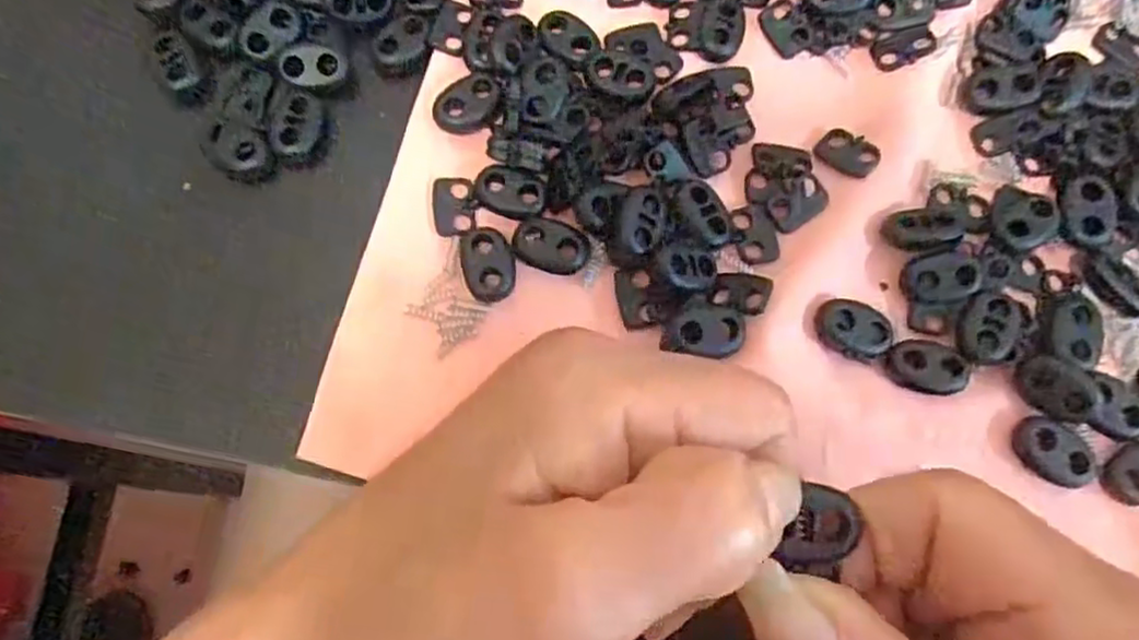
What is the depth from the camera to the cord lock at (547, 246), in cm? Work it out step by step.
Opposite edges: (514, 232), (589, 260)
Physical size across the view ≈ 2.3 cm
Size in the image = √((589 - 514)² + (260 - 232)²) = 80 px
Focal length ≈ 740 px
Depth = focal length · physical size / size in the image = 740 · 2.3 / 80 = 21.3 cm
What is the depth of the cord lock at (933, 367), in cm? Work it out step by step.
Opposite edges: (885, 356), (969, 377)
Physical size across the view ≈ 2.4 cm
Size in the image = √((969 - 885)² + (377 - 356)²) = 87 px
Depth = focal length · physical size / size in the image = 740 · 2.4 / 87 = 20.4 cm
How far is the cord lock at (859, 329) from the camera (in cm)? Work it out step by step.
Opposite edges: (815, 330), (894, 330)
Physical size across the view ≈ 2.2 cm
Size in the image = 894 - 815 = 79 px
Depth = focal length · physical size / size in the image = 740 · 2.2 / 79 = 20.6 cm
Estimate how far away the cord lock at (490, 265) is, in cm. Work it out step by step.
Opposite edges: (487, 227), (487, 303)
Physical size across the view ≈ 2.2 cm
Size in the image = 303 - 227 = 76 px
Depth = focal length · physical size / size in the image = 740 · 2.2 / 76 = 21.4 cm
